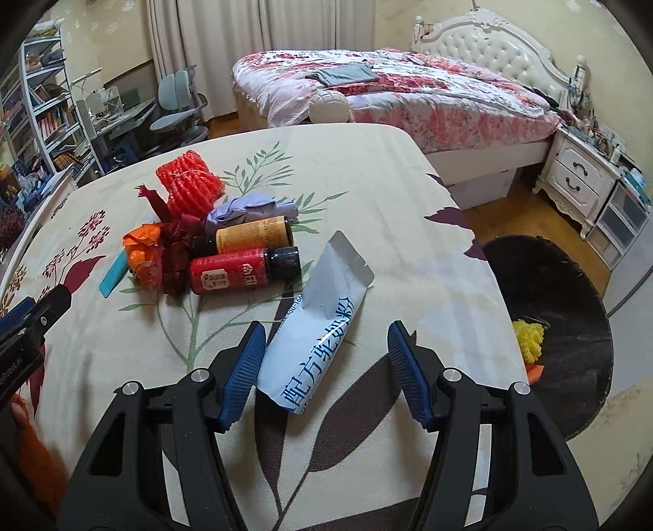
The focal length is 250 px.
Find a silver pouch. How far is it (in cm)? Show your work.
Location: (323, 323)
Endpoints: (291, 308), (343, 338)
Apparent size = √((343 - 291)² + (338 - 308)²) = 60 px
Real size ≈ 2.8 cm
Distance from the camera = focal length · real size / apparent size = 250 · 2.8 / 60 = 11.7 cm
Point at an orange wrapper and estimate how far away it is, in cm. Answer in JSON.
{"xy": [141, 249], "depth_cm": 13.3}
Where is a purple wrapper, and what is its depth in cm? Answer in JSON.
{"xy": [249, 208], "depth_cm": 17.6}
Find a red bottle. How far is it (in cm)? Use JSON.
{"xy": [237, 272], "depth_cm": 13.9}
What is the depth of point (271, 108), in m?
0.566
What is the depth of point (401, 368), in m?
0.093
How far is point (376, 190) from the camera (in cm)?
21.9
